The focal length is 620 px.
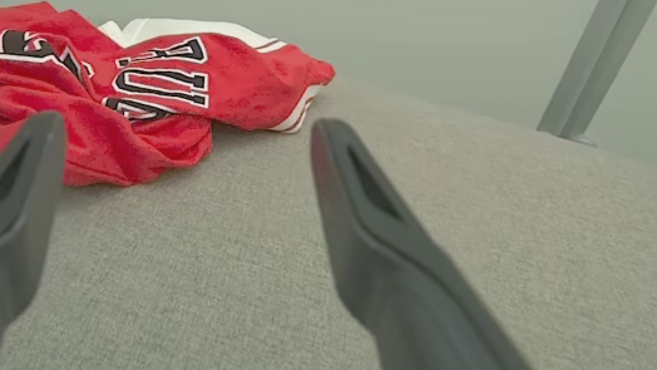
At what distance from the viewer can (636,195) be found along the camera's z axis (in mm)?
488

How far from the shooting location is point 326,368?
0.273 meters

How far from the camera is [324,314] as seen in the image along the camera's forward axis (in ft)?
0.969

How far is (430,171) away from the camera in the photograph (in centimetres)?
42.5

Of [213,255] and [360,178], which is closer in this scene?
[360,178]

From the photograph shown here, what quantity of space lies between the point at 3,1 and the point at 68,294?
72.1 centimetres

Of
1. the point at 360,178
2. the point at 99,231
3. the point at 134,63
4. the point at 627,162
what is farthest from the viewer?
the point at 627,162

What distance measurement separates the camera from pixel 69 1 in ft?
2.611

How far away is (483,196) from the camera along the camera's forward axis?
41.6 centimetres

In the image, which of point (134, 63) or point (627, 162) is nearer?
point (134, 63)

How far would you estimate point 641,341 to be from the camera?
0.343 meters

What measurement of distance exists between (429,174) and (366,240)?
33.9 cm

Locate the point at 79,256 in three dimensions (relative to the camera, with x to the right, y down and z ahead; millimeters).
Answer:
(-114, 35, 274)

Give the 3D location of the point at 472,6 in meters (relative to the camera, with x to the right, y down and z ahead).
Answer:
(0.172, -0.220, 0.793)

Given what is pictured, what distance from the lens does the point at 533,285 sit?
0.355m

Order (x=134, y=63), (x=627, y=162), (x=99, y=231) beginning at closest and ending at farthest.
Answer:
(x=99, y=231)
(x=134, y=63)
(x=627, y=162)

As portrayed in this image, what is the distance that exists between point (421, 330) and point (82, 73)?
30.1 centimetres

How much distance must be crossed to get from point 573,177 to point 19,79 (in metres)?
0.379

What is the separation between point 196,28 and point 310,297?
236mm

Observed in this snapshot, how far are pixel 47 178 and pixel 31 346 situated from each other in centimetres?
17.9

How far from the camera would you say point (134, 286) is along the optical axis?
27.1 cm

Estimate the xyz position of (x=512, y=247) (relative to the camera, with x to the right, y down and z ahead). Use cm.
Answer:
(9.7, 3.2, 37.7)

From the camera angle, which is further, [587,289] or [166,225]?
[587,289]
